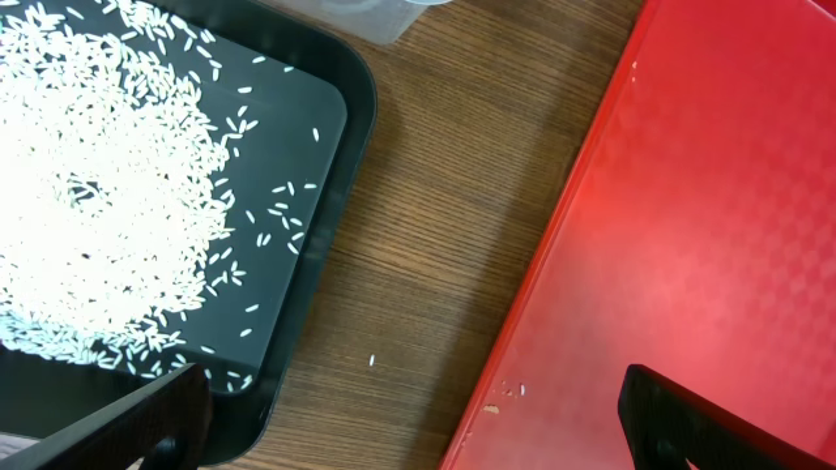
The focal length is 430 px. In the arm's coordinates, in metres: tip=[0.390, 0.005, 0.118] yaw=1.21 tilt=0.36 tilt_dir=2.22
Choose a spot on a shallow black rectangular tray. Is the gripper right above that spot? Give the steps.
Shallow black rectangular tray: at (54, 392)
Where the gripper would land: (369, 264)
Error right in the picture ≈ -0.141 m
Error up in the picture ≈ -0.050 m
Picture right, in the arm's axes = (cos(yaw), sin(yaw)) = (cos(1.21), sin(1.21)) = (0.353, 0.936)
Picture up, in the arm's axes = (-sin(yaw), cos(yaw)) = (-0.936, 0.353)
Move = error right · picture right + error up · picture up = -0.141 · (0.353, 0.936) + (-0.050) · (-0.936, 0.353) = (-0.003, -0.150) m
Goal = tip + move = (0.390, 0.005) + (-0.003, -0.150) = (0.387, -0.145) m
Length of the move = √((-0.003)² + (-0.150)²) = 0.150 m
Lined up (within 0.02 m)? 0.150 ≥ 0.02, so no
